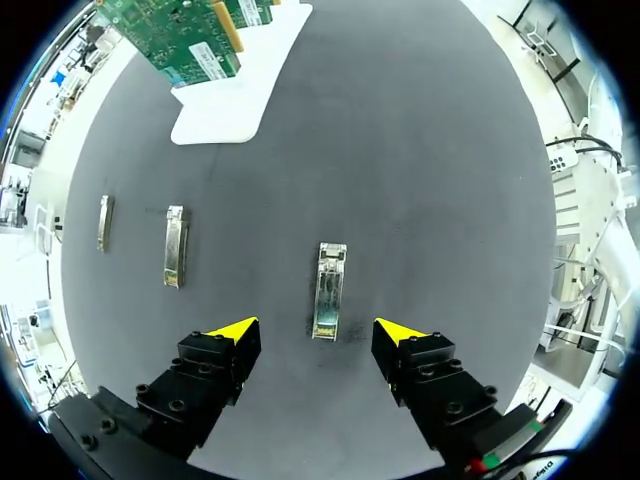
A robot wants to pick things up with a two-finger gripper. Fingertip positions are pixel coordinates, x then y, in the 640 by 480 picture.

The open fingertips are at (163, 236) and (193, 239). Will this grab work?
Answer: Yes

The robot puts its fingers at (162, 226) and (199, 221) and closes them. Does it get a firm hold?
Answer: Yes

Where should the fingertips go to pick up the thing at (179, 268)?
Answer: [[160, 244], [194, 249]]

